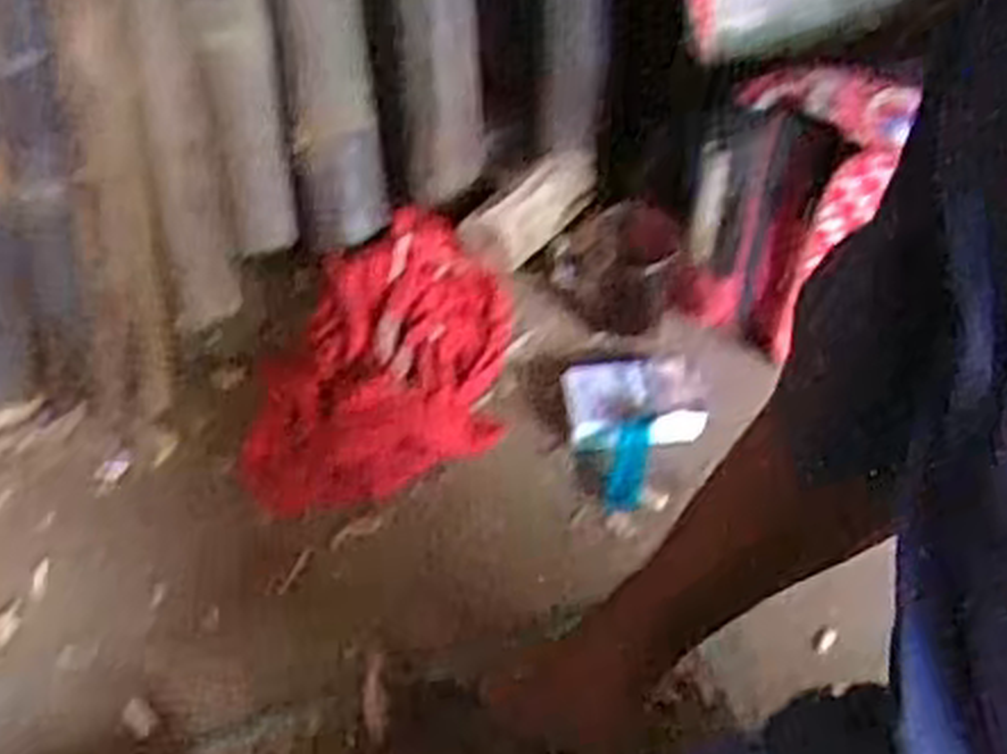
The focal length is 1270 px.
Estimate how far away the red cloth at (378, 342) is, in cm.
98.8
